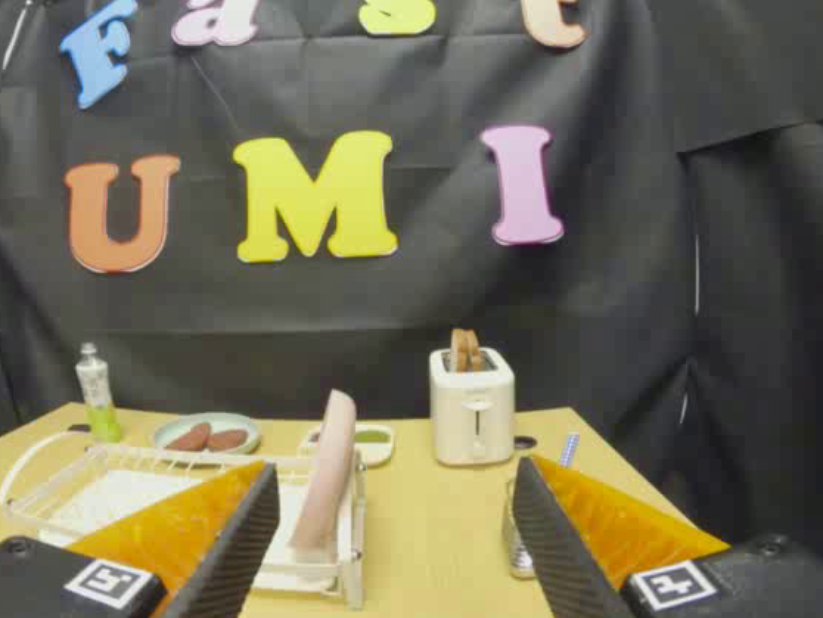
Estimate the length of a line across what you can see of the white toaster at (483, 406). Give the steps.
True span ≈ 12.1 cm
Edges: (430, 408), (513, 405)
Span in the image = sqrt((513 - 430)^2 + (408 - 405)^2) = 83 px
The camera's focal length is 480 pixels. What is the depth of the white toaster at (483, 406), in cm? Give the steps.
Depth = focal length * true span / span in the image = 480 * 12.1 / 83 = 70.0 cm
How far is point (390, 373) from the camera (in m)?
0.992
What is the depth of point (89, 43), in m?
0.908
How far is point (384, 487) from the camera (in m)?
0.606
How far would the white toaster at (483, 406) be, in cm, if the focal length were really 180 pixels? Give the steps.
Depth = focal length * true span / span in the image = 180 * 12.1 / 83 = 26.2 cm
